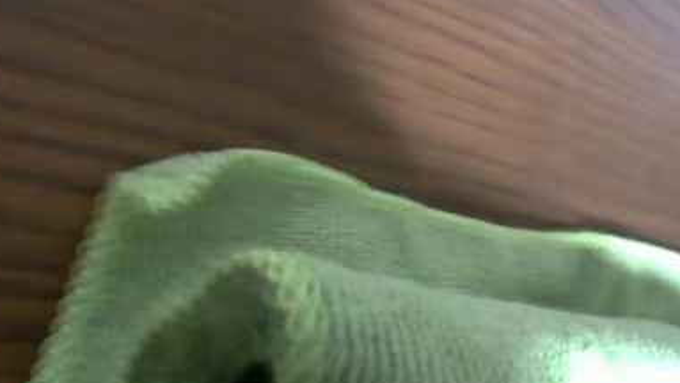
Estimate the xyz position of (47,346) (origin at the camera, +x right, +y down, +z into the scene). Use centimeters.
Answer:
(-4.6, 2.4, 8.7)

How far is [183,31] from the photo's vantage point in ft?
0.33

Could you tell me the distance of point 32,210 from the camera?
8.6cm

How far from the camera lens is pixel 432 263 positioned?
13.6 centimetres

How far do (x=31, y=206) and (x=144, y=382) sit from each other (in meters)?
0.03

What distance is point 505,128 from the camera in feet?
0.52

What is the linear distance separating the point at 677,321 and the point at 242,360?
0.19 meters

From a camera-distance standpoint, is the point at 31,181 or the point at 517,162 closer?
the point at 31,181

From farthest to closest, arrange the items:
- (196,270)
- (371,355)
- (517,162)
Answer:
(517,162), (196,270), (371,355)

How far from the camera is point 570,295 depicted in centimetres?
17.2

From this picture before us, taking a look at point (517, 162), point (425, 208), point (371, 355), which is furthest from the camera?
point (517, 162)

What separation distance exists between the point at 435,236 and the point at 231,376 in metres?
0.07

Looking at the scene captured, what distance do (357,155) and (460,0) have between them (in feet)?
0.17

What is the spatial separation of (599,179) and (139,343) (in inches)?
6.13

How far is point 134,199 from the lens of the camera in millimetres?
94

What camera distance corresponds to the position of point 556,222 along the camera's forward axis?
0.18 metres

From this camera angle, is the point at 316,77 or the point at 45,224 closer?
the point at 45,224

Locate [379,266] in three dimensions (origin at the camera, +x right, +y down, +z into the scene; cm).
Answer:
(0.8, 1.6, 12.5)

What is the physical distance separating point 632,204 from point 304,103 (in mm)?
144

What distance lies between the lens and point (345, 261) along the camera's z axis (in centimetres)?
11.9

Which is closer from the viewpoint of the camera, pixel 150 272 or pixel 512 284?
pixel 150 272

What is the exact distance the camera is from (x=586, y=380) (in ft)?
0.37

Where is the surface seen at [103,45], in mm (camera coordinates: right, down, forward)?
(-38, -24, 92)
